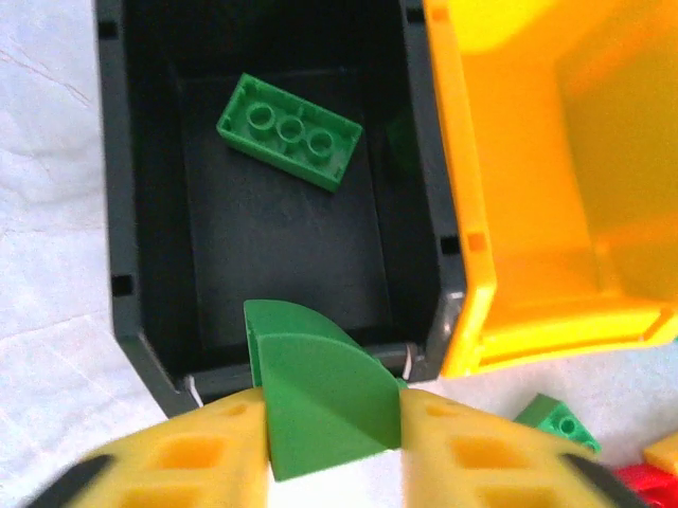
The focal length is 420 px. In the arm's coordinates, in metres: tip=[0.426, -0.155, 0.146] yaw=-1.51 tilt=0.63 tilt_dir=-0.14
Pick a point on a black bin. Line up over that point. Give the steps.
Black bin: pixel (215, 230)
Where the gripper would land: (336, 412)
Error right in the picture ≈ -0.045 m
Error up in the picture ≈ 0.068 m
Picture right, in the arm's axes = (cos(yaw), sin(yaw)) = (cos(-1.51), sin(-1.51)) = (0.061, -0.998)
Picture up, in the arm's axes = (-sin(yaw), cos(yaw)) = (0.998, 0.061)
Move = error right × picture right + error up × picture up = -0.045 × (0.061, -0.998) + 0.068 × (0.998, 0.061) = (0.065, 0.049) m
Goal = tip + move = (0.426, -0.155) + (0.065, 0.049) = (0.491, -0.106) m
Length of the move = √(0.065² + 0.049²) = 0.081 m
Already lined up (within 0.02 m)? 0.081 ≥ 0.02, so no
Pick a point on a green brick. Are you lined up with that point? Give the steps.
Green brick: pixel (267, 122)
Where the gripper would land: (336, 412)
Error right in the picture ≈ -0.019 m
Error up in the picture ≈ 0.119 m
Picture right, in the arm's axes = (cos(yaw), sin(yaw)) = (cos(-1.51), sin(-1.51)) = (0.061, -0.998)
Picture up, in the arm's axes = (-sin(yaw), cos(yaw)) = (0.998, 0.061)
Move = error right × picture right + error up × picture up = -0.019 × (0.061, -0.998) + 0.119 × (0.998, 0.061) = (0.118, 0.026) m
Goal = tip + move = (0.426, -0.155) + (0.118, 0.026) = (0.544, -0.129) m
Length of the move = √(0.118² + 0.026²) = 0.121 m
Lined up (within 0.02 m)? 0.121 ≥ 0.02, so no
